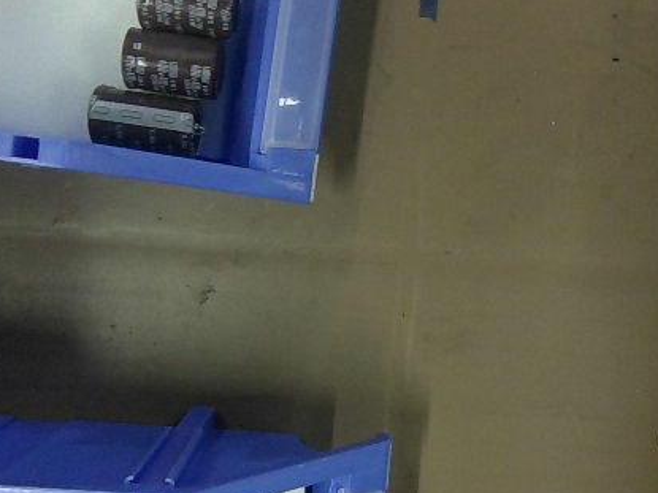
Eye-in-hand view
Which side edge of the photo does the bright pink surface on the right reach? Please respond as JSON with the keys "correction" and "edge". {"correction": "The surface is not bright pink; it is brownish.", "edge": "right"}
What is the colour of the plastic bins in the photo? Blue
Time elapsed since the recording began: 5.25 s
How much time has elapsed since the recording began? 5.25 s
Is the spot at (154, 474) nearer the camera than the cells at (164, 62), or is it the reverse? The spot at (154, 474).
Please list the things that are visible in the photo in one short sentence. The photo shows two plastic bins, dark cylinders with pale printing, and a flat brownish surface with a small piece of blue material at the top.
